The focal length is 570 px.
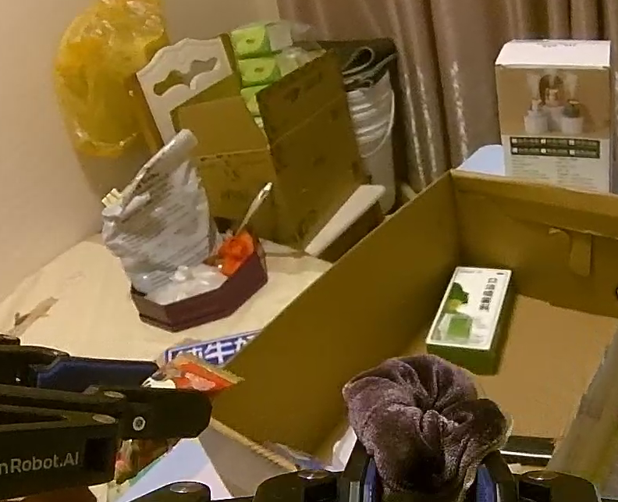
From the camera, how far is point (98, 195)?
5.708 feet

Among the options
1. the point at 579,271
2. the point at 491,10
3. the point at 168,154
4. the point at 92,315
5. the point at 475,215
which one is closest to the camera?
the point at 579,271

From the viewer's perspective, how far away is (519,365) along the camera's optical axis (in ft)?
1.552

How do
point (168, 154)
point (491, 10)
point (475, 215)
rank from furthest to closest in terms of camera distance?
point (491, 10)
point (168, 154)
point (475, 215)

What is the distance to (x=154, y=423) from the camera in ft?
0.614

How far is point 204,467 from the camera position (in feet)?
1.547

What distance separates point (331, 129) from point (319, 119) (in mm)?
62

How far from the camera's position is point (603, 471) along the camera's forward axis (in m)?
0.359

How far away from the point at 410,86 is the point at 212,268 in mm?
900

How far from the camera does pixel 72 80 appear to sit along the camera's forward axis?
1473 millimetres

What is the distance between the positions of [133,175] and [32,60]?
469 mm

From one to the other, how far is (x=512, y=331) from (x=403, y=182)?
1473mm

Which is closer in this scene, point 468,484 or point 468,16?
point 468,484

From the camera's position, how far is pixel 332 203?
152.8cm

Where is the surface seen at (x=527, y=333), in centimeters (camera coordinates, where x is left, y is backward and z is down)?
(-19.8, -50.3, 7.4)

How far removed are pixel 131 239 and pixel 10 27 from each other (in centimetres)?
77.6

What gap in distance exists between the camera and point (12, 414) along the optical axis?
13.8 cm

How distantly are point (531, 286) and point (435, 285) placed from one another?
9.5 cm

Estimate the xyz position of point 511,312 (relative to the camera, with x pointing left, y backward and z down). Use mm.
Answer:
(-193, -533, 58)

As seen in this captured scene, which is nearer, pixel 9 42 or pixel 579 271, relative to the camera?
pixel 579 271

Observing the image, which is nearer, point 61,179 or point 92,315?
point 92,315

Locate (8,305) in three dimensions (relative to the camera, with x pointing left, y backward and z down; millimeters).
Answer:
(878, -1531, 133)

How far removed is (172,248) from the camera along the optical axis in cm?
125.9
